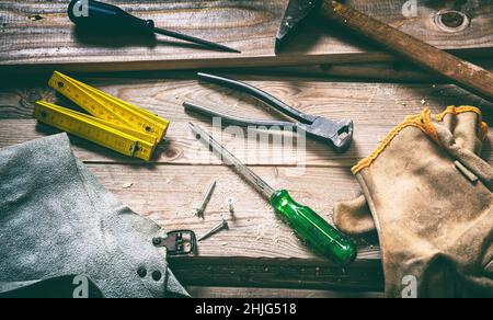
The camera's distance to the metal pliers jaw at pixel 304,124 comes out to 89.7 centimetres.
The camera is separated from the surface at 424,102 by 92.0 centimetres.
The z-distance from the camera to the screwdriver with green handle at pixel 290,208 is 84.6 centimetres.
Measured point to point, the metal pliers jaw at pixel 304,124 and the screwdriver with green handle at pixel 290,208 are 11.2 centimetres apart.
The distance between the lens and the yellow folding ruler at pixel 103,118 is 92.0 centimetres.
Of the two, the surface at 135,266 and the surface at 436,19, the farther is the surface at 436,19.
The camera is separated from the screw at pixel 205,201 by 87.3 centimetres.
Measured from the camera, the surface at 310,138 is 90.6 centimetres away.
